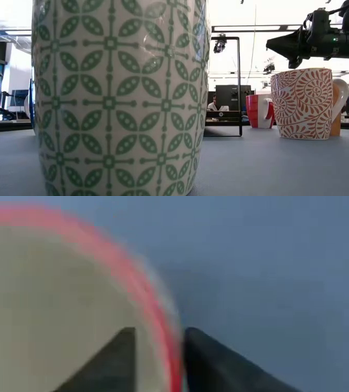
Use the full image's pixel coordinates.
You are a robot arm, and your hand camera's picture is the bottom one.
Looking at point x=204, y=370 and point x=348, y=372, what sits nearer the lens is point x=204, y=370.
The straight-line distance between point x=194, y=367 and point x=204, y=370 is 0.8 cm.
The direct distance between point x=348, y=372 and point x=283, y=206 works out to 8.6 cm.
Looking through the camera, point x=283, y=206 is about 17.0 cm away.
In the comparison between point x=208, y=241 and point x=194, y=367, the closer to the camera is point x=194, y=367.
